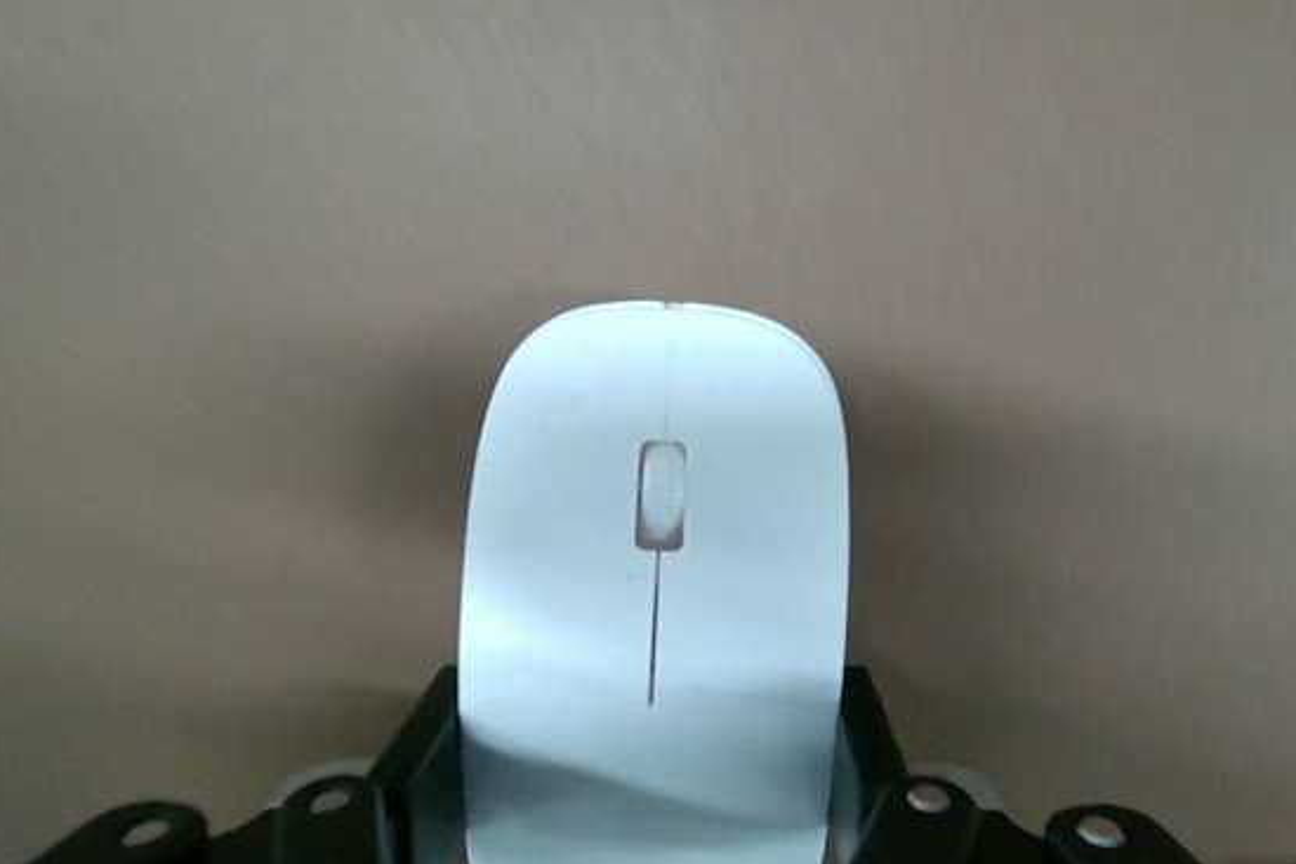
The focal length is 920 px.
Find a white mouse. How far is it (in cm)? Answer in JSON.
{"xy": [658, 570], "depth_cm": 13.5}
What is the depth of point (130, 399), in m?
0.160
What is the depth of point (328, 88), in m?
0.154
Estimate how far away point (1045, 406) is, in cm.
16.6
